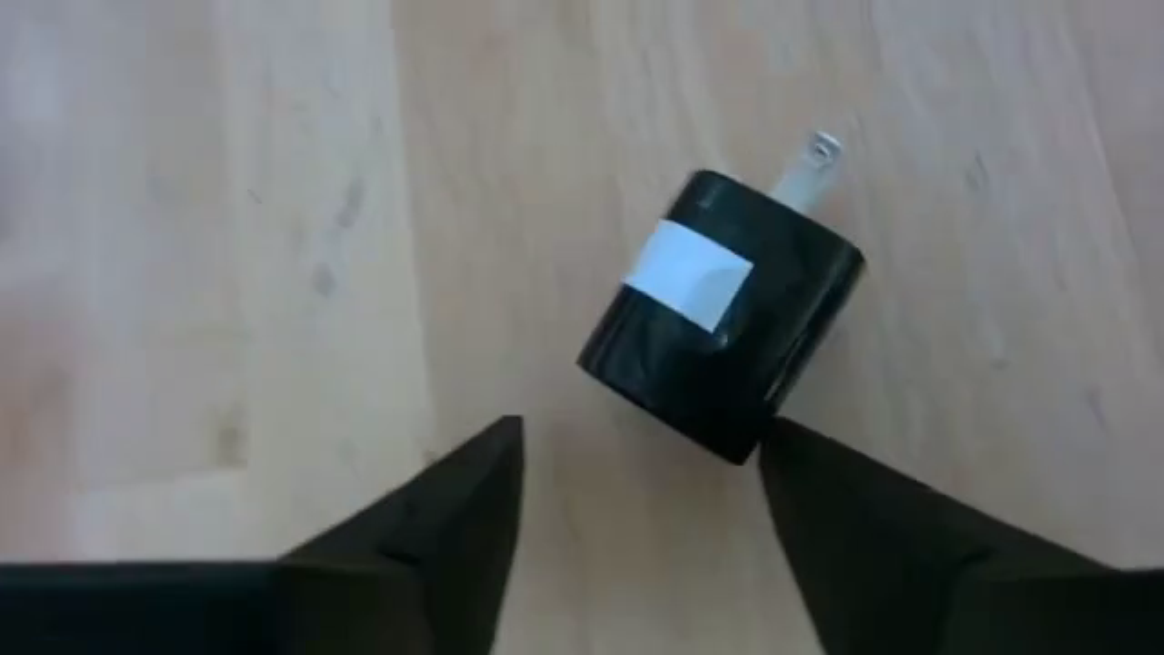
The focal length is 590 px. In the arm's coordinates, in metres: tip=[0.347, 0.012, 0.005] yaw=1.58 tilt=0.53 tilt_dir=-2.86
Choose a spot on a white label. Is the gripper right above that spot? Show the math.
White label: at (688, 272)
Spot straight below the gripper: (644, 436)
Error right in the picture ≈ 0.009 m
Error up in the picture ≈ 0.024 m
Picture right, in the arm's axes = (cos(yaw), sin(yaw)) = (cos(1.58), sin(1.58)) = (-0.009, 1.000)
Picture up, in the arm's axes = (-sin(yaw), cos(yaw)) = (-1.000, -0.009)
Move = error right * picture right + error up * picture up = 0.009 * (-0.009, 1.000) + 0.024 * (-1.000, -0.009) = (-0.024, 0.009) m
New position = tip + move = (0.347, 0.012) + (-0.024, 0.009) = (0.323, 0.021) m
Distance to move = sqrt((-0.024)^2 + 0.009^2) = 0.026 m
Lined up (within 0.02 m)? 0.026 >= 0.02, so no
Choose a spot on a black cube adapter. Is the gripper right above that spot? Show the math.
Black cube adapter: at (737, 284)
Spot straight below the gripper: (644, 436)
Error right in the picture ≈ 0.016 m
Error up in the picture ≈ 0.022 m
Picture right, in the arm's axes = (cos(yaw), sin(yaw)) = (cos(1.58), sin(1.58)) = (-0.009, 1.000)
Picture up, in the arm's axes = (-sin(yaw), cos(yaw)) = (-1.000, -0.009)
Move = error right * picture right + error up * picture up = 0.016 * (-0.009, 1.000) + 0.022 * (-1.000, -0.009) = (-0.022, 0.016) m
New position = tip + move = (0.347, 0.012) + (-0.022, 0.016) = (0.325, 0.028) m
Distance to move = sqrt((-0.022)^2 + 0.016^2) = 0.027 m
Lined up (within 0.02 m)? 0.027 >= 0.02, so no
